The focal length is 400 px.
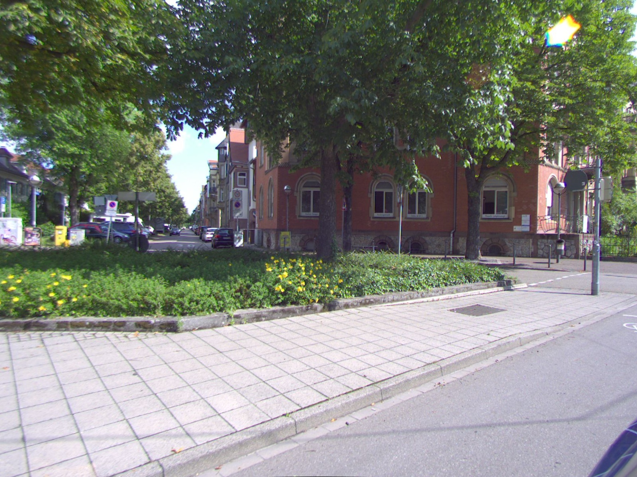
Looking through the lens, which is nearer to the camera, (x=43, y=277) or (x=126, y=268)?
(x=43, y=277)

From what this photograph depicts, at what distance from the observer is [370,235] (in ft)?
80.3

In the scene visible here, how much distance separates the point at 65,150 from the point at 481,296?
37.9m

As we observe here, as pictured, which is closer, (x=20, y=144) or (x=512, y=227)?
(x=512, y=227)

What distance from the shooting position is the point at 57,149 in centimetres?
3603

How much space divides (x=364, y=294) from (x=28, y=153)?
135 feet

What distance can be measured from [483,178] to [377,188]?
21.3 ft

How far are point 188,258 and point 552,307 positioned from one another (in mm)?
7895

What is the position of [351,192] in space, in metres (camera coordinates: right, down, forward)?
(2.06, -2.73, 24.59)

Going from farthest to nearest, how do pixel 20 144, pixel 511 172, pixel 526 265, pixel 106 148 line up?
1. pixel 106 148
2. pixel 20 144
3. pixel 511 172
4. pixel 526 265

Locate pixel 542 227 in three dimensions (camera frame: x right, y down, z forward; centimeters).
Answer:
(1258, -59, 2211)

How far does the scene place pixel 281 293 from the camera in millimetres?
6483

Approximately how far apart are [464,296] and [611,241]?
17.9 meters

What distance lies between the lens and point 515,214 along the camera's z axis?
22.3 metres

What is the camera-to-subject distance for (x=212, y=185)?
77825 millimetres

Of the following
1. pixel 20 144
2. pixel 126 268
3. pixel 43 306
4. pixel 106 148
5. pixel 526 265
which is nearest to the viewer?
pixel 43 306

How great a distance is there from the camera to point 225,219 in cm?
5950

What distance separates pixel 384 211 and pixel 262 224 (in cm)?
1045

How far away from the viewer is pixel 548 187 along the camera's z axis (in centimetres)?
2256

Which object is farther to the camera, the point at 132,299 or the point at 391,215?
the point at 391,215

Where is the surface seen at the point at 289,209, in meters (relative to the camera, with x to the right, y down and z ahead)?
(-1.79, -1.76, 24.59)

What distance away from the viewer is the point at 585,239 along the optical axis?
2111cm

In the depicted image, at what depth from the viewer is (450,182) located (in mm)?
23526
